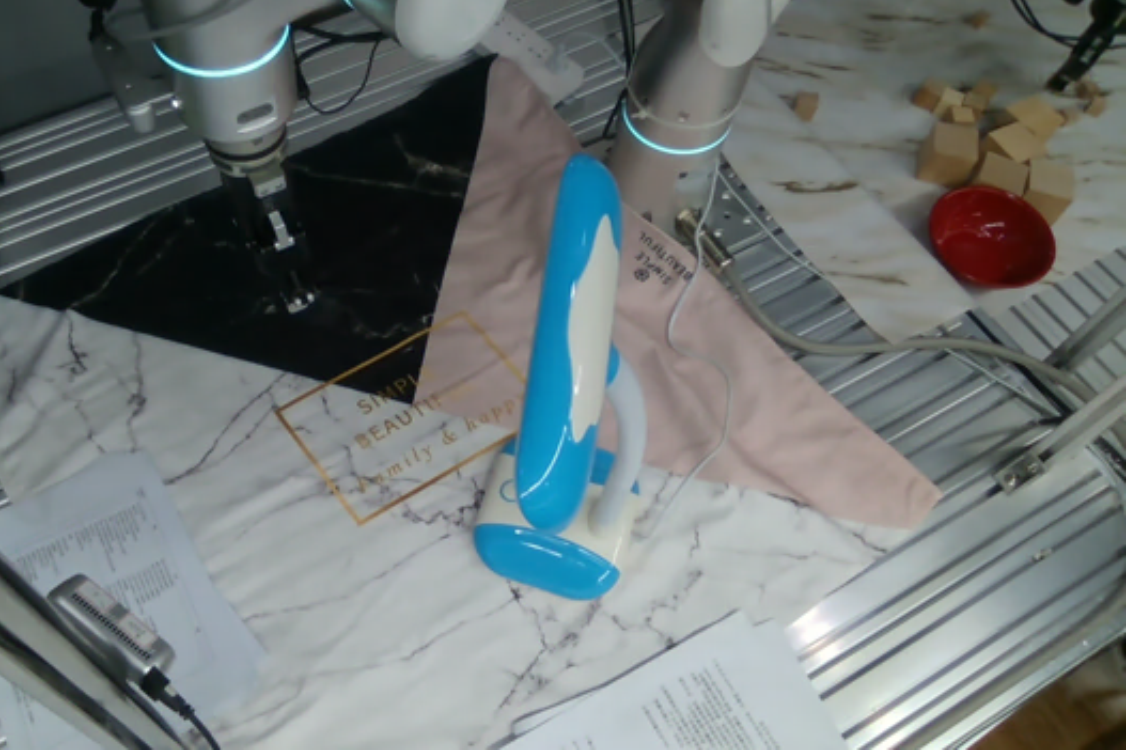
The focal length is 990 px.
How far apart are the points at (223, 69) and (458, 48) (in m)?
0.169
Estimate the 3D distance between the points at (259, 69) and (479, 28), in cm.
16.5
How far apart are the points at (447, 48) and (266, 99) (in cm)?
15.4
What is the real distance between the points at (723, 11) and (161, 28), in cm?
52.3
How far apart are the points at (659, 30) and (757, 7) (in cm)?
11.0
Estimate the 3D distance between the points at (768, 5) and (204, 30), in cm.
55.7
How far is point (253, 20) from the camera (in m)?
0.679
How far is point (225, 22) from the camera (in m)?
0.668
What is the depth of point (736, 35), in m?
0.956
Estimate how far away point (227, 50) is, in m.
0.688
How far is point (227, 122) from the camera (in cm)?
74.9
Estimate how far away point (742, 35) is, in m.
0.961
